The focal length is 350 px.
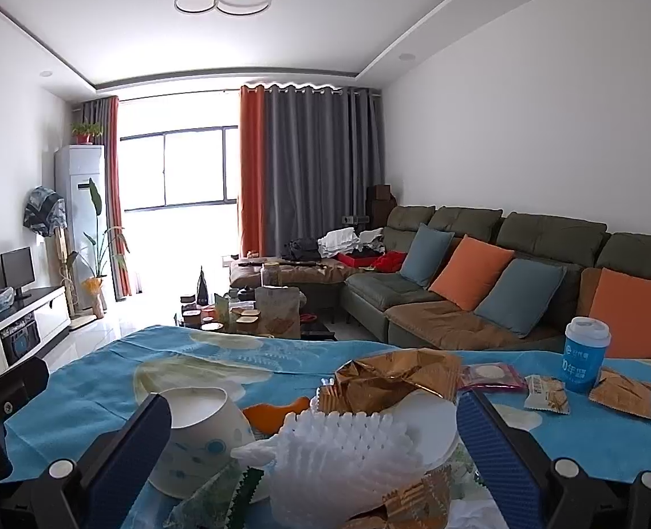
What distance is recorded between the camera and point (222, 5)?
1.875m

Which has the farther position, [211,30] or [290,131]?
[290,131]

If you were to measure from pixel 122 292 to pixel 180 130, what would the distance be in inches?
75.79

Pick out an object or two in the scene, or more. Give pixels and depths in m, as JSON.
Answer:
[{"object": "tipped paper cup", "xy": [201, 439], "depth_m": 0.170}]

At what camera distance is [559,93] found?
4.837 feet

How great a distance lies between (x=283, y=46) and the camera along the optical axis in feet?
8.935

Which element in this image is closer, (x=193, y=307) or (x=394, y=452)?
(x=394, y=452)

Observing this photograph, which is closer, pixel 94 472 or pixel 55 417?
pixel 94 472

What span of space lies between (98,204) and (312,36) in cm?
247.3

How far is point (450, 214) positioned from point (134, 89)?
3326 mm

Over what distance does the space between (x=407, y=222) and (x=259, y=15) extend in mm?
2049

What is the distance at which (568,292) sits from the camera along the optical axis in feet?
4.074

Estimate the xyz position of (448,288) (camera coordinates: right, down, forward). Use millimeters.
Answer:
(681, 123, 1875)

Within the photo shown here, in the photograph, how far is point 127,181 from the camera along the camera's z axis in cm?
354.6

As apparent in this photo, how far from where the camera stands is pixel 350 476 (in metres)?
0.118

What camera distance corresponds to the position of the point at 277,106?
3.568 metres

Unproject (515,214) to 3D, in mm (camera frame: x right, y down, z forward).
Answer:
(1088, -308, 1803)

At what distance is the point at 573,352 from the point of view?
0.310 meters
